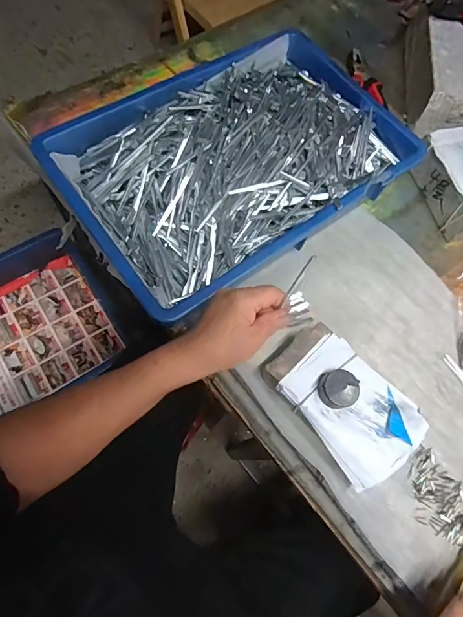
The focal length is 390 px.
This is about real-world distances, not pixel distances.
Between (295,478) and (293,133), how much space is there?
0.41 metres

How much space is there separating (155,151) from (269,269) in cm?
20.6

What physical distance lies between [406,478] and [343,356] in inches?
5.99

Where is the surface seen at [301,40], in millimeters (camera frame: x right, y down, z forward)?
(103, -392, 566)

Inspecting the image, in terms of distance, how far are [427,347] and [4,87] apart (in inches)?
53.43

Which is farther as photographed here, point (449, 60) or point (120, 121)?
point (449, 60)

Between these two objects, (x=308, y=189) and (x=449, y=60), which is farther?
(x=449, y=60)

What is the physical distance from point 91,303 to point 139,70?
40.5cm

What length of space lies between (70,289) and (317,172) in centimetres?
51.0

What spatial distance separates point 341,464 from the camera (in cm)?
39.6

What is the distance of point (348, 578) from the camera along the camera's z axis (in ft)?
1.61

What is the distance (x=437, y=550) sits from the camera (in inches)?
15.90

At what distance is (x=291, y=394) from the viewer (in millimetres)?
411

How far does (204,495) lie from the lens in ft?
2.90

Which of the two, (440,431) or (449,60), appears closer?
(440,431)

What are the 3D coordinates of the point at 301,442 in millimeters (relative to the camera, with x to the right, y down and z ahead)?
(77, 146, 422)

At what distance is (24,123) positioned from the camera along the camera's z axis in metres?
0.55

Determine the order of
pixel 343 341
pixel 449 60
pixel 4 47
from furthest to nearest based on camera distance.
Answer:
pixel 4 47, pixel 449 60, pixel 343 341

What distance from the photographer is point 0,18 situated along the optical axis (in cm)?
112.9

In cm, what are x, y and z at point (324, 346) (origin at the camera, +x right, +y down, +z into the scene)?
(10.5, 4.3, 43.4)

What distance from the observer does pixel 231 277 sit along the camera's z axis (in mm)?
417

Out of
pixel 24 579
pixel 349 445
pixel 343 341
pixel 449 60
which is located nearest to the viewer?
pixel 24 579

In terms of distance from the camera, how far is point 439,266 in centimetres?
53.4
